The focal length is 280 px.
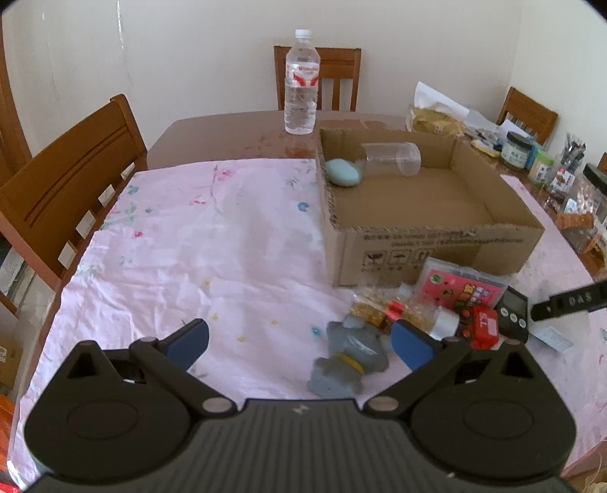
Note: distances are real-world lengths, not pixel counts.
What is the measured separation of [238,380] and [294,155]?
0.39 meters

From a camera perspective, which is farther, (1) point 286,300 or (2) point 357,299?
(1) point 286,300

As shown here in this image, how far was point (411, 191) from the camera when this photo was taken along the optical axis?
0.38 metres

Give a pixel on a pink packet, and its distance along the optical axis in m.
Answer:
[460, 288], 0.230 m

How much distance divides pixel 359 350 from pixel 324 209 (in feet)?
0.47

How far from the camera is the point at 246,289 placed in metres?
0.27

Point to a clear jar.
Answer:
(392,159)

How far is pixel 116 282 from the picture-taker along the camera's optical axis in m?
0.27

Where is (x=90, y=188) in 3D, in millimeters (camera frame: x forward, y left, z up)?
(408, 391, 124)

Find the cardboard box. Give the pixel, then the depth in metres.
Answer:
[436, 242], 0.234 metres

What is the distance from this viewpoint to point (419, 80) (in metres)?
1.13

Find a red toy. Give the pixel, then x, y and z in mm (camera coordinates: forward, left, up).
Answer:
(483, 326), at (211, -165, -64)

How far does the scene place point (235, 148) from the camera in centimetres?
49.4

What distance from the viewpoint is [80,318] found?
231 millimetres

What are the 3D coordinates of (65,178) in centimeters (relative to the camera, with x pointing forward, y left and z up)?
(34.7, 40.5, 13.3)

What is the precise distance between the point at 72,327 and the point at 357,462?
31.6 cm

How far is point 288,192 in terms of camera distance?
0.39 metres

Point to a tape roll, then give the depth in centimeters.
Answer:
[446,324], 20.2 centimeters

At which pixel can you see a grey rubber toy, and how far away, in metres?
[348, 360], 0.191 metres

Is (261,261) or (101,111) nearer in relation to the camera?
(261,261)

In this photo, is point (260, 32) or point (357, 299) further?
point (260, 32)

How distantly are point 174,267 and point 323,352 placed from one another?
0.18 metres

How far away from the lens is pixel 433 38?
37.77 inches
